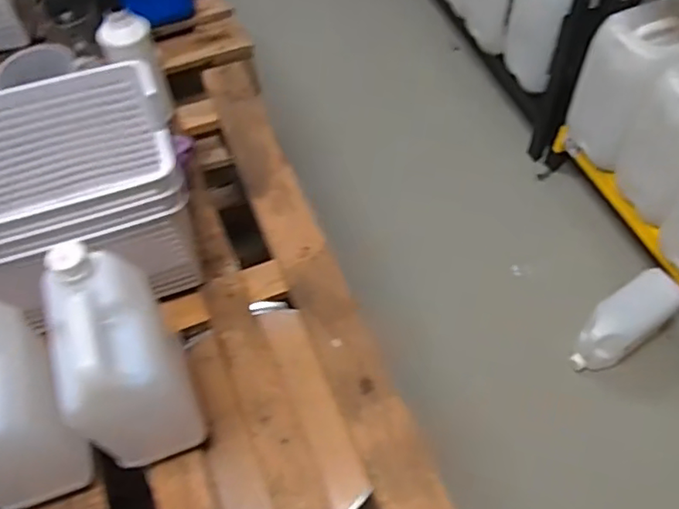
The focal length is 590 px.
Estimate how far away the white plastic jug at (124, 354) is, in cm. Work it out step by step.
Opposite edges: (76, 240), (149, 466)
Real size ~ 31.0 cm
Apparent size = sqrt((149 - 76)**2 + (466 - 240)**2) = 237 px
Distance from the camera = focal length * real size / apparent size = 590 * 31.0 / 237 = 77.2 cm
